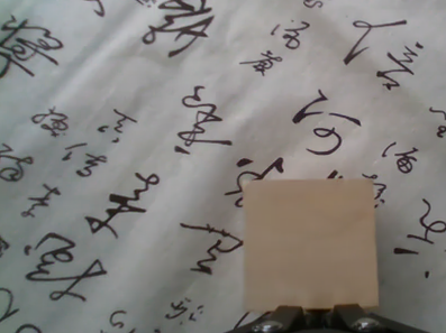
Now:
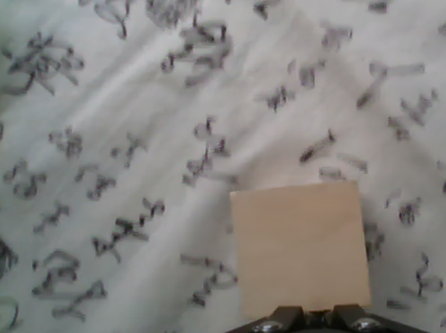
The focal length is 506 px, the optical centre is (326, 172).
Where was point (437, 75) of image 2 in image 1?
[420, 28]
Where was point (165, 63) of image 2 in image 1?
[147, 36]
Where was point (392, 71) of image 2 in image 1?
[376, 28]
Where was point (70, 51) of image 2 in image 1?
[47, 31]
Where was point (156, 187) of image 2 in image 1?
[149, 159]
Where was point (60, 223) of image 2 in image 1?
[50, 204]
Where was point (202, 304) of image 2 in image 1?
[208, 271]
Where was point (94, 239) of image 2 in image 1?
[88, 217]
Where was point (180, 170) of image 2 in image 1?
[172, 141]
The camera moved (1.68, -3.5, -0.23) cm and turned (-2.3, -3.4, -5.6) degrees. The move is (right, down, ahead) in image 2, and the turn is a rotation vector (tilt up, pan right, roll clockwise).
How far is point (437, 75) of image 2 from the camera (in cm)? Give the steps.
In image 1: (420, 28)
Lens distortion: small
With the camera's turn undone = (420, 28) rotated by (2.3, 3.4, 5.6) degrees = (468, 15)
Disparity in y = 15 - 75 = -60 px
Pixels from centre = 15 - 172 = -157 px
Depth = (focal length · move down - pixels from centre · move ahead) / disparity = (506 · (-3.5) - (-157) · (-0.23)) / (-60) = (-1771 - 36.11) / (-60) = -1807.11 / (-60) = 30.1 cm
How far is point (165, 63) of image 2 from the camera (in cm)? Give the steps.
In image 1: (147, 36)
Lens distortion: small
With the camera's turn undone = (147, 36) rotated by (2.3, 3.4, 5.6) degrees = (193, 1)
Disparity in y = 1 - 63 = -62 px
Pixels from centre = 1 - 172 = -171 px
Depth = (focal length · move down - pixels from centre · move ahead) / disparity = (506 · (-3.5) - (-171) · (-0.23)) / (-62) = (-1771 - 39.33) / (-62) = -1810.33 / (-62) = 29.2 cm
